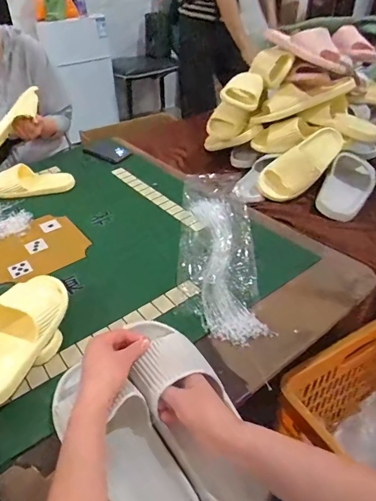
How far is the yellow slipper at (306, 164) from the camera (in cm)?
94.5
